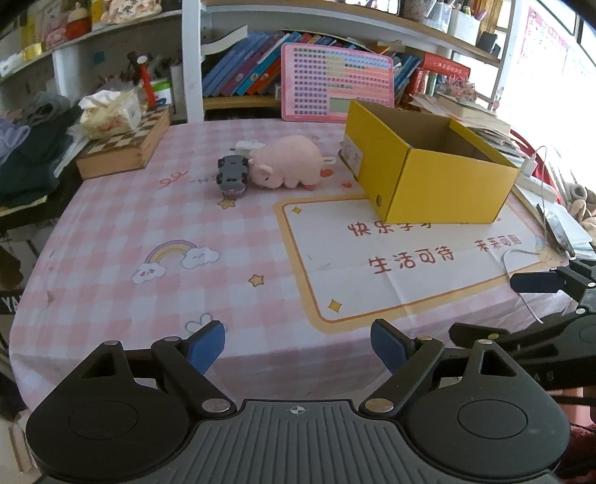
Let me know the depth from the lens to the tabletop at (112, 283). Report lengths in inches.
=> 10.4in.
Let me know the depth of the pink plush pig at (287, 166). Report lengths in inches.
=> 14.8in.
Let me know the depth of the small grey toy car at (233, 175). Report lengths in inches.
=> 14.2in.
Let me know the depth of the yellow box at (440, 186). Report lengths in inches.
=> 13.2in.
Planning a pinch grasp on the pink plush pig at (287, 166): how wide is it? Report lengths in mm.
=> 75mm.
